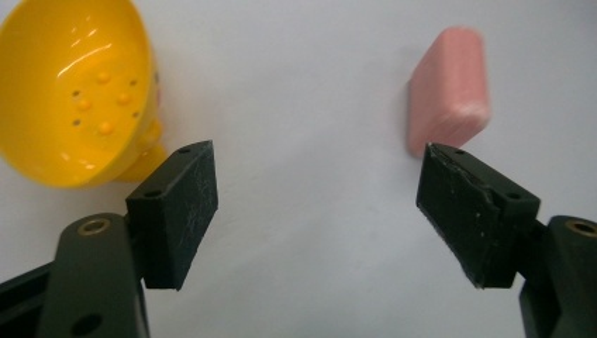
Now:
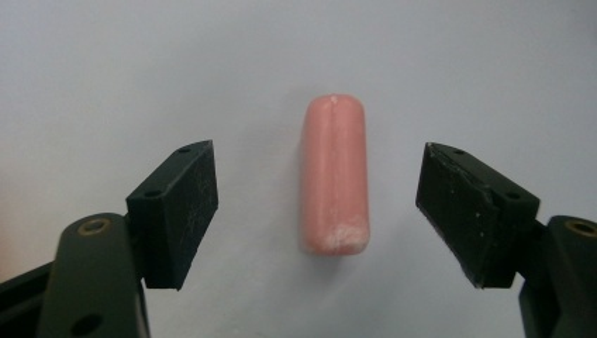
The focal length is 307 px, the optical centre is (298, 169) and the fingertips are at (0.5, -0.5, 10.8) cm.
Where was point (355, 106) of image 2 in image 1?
[476, 34]
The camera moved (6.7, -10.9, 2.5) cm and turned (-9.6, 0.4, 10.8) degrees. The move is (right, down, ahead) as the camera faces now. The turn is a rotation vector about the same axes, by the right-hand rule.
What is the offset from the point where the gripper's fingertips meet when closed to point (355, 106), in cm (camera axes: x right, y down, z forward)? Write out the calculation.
In image 1: (476, 34)
Lens distortion: small
Corrected for the turn = (476, 34) rotated by (9.6, -0.4, -10.8) degrees = (455, -68)
Disparity in y = -68 - 106 = -174 px
Pixels from centre = -68 - 169 = -237 px
Depth = (focal length * move down - pixels from centre * move ahead) / disparity = (307 * (-10.9) - (-237) * 2.5) / (-174) = (-3346.3 - (-592.5)) / (-174) = -2753.8 / (-174) = 15.8 cm
Right of the camera = (x - centre x) * depth / focal length = (355 - 298) * 15.8 / 307 = 2.9 cm
Down from the camera = (y - centre y) * depth / focal length = (106 - 169) * 15.8 / 307 = -3.2 cm
From the fingertips = (right, down, depth) - fingertips = (2.9, -3.2, 15.8) - (0.5, -0.5, 10.8) = (2.4, -2.7, 5.0) cm
Between the fingers? no
